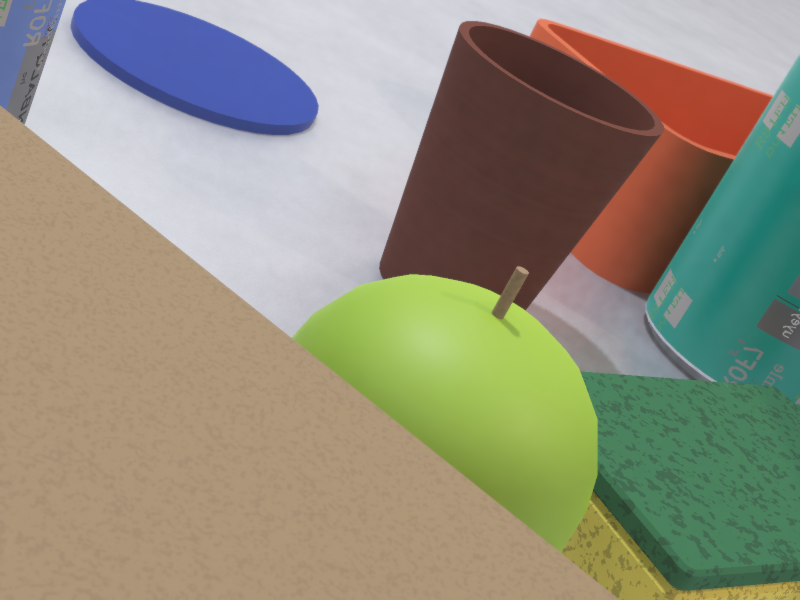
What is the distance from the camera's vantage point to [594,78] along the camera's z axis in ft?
1.22

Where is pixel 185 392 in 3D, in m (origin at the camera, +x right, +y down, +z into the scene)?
(-0.030, 0.013, 0.171)

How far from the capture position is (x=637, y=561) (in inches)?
10.05

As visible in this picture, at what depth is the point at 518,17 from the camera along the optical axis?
795mm

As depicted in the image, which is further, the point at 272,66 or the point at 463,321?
the point at 272,66

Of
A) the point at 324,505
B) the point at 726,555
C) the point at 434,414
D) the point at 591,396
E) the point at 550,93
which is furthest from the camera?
the point at 550,93

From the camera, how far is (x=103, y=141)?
1.190ft

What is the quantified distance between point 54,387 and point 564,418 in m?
0.09

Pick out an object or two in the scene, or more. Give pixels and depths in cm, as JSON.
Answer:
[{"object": "cup", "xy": [513, 162], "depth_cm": 32.7}]

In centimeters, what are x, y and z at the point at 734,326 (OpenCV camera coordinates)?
(10.8, 0.9, 39.3)

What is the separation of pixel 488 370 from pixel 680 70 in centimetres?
37.4

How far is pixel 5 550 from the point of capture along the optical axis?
0.13m

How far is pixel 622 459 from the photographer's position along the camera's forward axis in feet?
0.90

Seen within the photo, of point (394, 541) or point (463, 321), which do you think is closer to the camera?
point (394, 541)

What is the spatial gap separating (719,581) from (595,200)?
0.12 metres

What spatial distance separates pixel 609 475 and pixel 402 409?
7.6 centimetres

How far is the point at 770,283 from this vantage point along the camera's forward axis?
0.39 meters

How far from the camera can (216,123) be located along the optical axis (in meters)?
0.41
